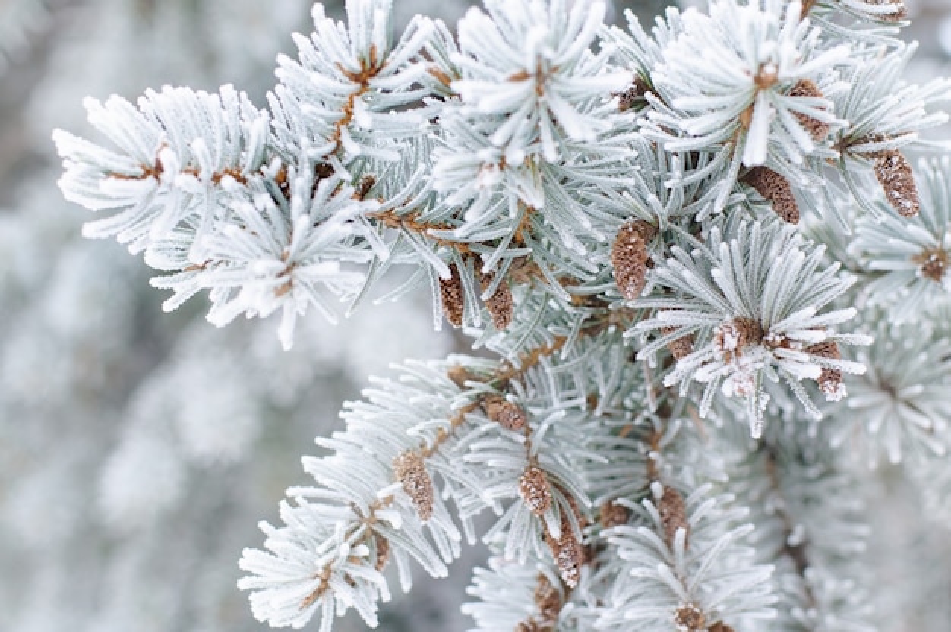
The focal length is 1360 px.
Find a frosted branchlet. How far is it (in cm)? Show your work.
Position in the image: (751, 319)
Edge pixels: (641, 301), (866, 338)
Size in the image = √((866 − 641)² + (338 − 301)²) = 228 px
Real size ≈ 6.0 cm
Distance from the camera = focal length × real size ÷ size in the image = 1360 × 6.0 ÷ 228 = 35.8 cm
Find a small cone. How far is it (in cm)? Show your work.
Position in the image: (631, 257)
Edge pixels: (626, 298), (637, 219)
Size in the image = √((637 − 626)² + (298 − 219)²) = 80 px
Real size ≈ 2.1 cm
Distance from the camera = focal length × real size ÷ size in the image = 1360 × 2.1 ÷ 80 = 35.7 cm
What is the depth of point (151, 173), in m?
0.331
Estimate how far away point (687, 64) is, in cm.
33.0
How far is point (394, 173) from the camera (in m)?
0.369
